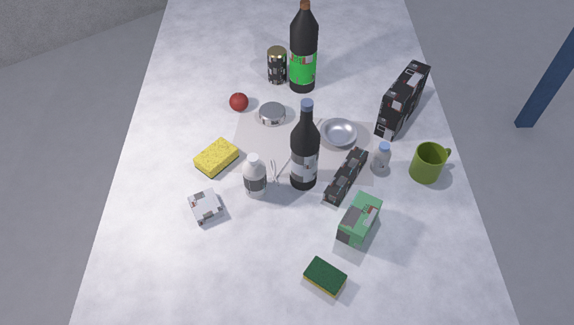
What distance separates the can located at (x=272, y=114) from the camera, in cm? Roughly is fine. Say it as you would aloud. One hundred twenty-seven centimetres.
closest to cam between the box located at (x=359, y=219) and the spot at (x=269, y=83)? The box located at (x=359, y=219).
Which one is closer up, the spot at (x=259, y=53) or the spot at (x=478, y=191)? The spot at (x=259, y=53).
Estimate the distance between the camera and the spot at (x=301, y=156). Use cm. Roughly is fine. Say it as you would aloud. One hundred two centimetres.
